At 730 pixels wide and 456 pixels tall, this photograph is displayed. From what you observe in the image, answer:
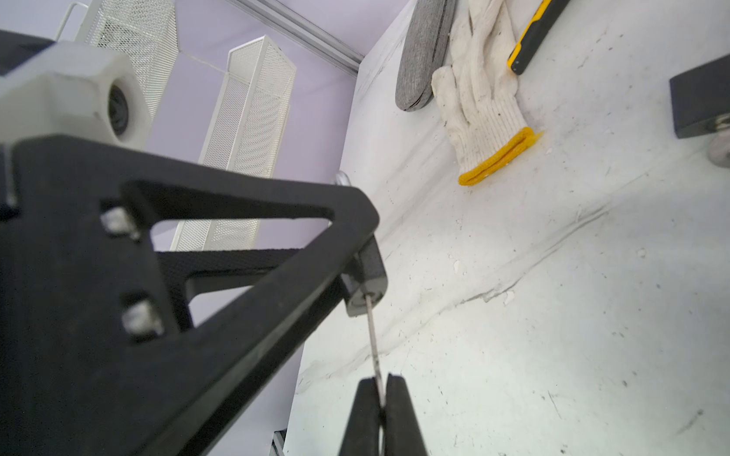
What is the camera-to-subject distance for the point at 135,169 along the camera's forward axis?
69mm

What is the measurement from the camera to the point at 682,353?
0.119 m

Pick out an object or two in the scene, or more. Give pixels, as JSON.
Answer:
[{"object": "key", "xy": [373, 338]}]

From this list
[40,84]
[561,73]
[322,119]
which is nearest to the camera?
[40,84]

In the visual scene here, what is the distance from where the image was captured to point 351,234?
88 millimetres

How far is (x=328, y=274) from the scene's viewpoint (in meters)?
0.078

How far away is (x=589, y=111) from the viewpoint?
0.177 meters

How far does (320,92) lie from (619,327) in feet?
2.072

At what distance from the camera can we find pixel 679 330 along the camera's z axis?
0.397 ft

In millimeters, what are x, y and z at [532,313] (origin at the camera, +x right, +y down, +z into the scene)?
(105, 50, 180)

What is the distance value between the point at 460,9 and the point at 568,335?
339mm

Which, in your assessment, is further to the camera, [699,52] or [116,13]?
[116,13]

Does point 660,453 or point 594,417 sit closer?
point 660,453

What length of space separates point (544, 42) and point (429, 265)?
19.4cm

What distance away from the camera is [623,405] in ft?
0.433

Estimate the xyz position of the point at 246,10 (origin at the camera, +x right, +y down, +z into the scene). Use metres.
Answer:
(-0.227, -0.395, 0.576)

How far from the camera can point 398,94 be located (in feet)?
1.162

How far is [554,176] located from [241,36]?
61.1 cm
